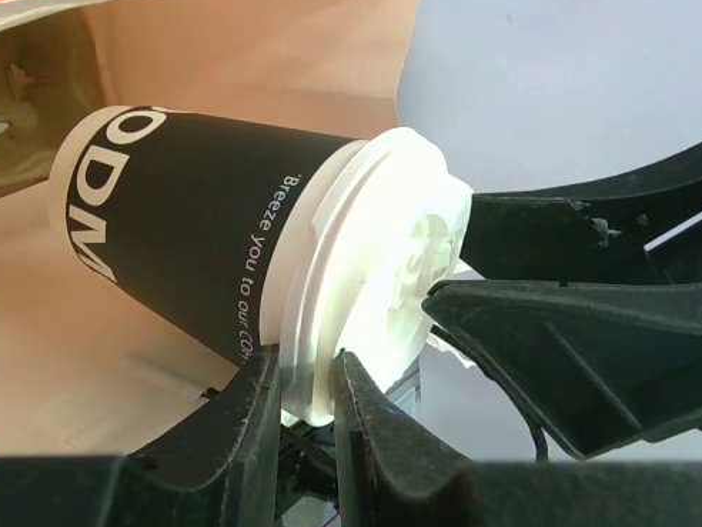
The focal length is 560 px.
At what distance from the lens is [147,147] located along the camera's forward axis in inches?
6.64

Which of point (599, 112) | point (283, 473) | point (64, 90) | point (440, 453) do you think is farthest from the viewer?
point (599, 112)

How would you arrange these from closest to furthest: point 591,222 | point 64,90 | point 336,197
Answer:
point 336,197 → point 591,222 → point 64,90

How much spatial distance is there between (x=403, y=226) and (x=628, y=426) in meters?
0.10

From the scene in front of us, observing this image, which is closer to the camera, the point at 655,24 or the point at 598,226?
the point at 598,226

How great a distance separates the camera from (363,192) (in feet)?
0.44

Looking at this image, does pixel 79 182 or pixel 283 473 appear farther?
pixel 283 473

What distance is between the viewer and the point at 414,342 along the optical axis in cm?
18.0

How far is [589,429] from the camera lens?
0.611ft

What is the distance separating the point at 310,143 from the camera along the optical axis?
154 millimetres

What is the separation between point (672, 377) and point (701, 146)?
9.5 centimetres

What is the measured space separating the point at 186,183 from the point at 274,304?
4.7 cm

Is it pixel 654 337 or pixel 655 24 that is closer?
pixel 654 337

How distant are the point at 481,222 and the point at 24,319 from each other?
213 millimetres

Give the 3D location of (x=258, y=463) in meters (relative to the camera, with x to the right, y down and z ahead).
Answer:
(-0.013, 0.029, 0.078)

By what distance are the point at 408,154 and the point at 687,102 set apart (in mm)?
601

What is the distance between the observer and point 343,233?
12.9cm

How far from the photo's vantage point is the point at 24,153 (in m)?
0.32

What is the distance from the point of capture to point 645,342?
6.85 inches

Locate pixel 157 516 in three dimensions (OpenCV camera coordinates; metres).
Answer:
(-0.014, 0.018, 0.038)

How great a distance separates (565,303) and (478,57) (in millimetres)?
623

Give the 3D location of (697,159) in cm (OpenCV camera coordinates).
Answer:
(12.6, -3.8, 21.4)

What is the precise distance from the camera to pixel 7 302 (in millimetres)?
262
